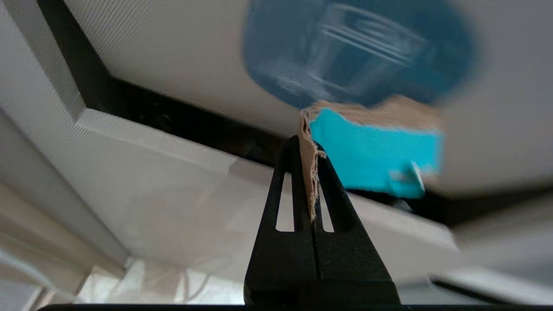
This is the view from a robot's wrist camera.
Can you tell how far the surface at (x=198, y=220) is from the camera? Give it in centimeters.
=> Approx. 29.1 cm.
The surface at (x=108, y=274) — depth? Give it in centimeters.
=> Approx. 59.1 cm.
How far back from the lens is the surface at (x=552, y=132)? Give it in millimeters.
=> Approx. 115 mm.
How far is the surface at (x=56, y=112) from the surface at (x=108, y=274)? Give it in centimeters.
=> Approx. 55.1 cm.
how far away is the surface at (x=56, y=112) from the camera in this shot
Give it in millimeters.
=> Approx. 166 mm.
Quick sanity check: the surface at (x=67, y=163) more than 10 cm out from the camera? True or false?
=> True.
